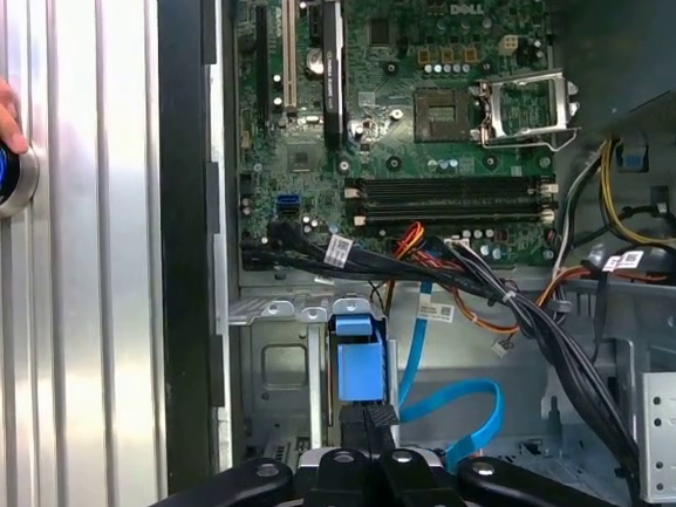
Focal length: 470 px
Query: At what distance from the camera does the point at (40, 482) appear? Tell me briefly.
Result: It's 370 mm away.
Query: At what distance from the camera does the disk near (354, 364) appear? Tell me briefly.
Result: It's 219 mm away.
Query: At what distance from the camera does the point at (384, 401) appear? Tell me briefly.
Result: It's 224 mm away.
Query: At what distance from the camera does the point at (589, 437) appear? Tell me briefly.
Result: It's 331 mm away.
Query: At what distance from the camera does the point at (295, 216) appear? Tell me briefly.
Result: It's 353 mm away.
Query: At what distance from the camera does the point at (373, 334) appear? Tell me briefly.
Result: It's 227 mm away.
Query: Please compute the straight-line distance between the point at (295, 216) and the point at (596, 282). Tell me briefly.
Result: Straight line: 213 mm.
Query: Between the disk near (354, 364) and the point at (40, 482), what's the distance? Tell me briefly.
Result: Roughly 318 mm in a straight line.
